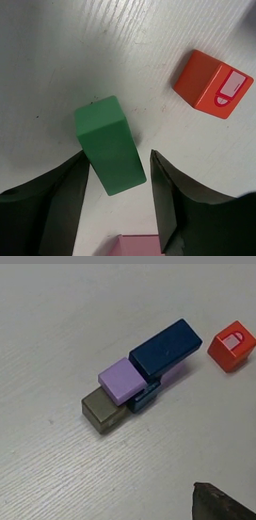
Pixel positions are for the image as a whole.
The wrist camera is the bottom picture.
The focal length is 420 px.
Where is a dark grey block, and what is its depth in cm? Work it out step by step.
Location: (103, 410)
Opposite edges: (90, 393), (115, 423)
Span in pixels = √((115 − 90)² + (423 − 393)²) = 39 px
Actual span ≈ 3.4 cm
Distance from the camera = focal length × actual span / span in pixels = 420 × 3.4 / 39 = 36.6 cm
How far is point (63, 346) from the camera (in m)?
0.41
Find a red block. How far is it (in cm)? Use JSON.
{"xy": [234, 346], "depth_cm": 38.3}
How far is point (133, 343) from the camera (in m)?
0.41
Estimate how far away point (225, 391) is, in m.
0.40
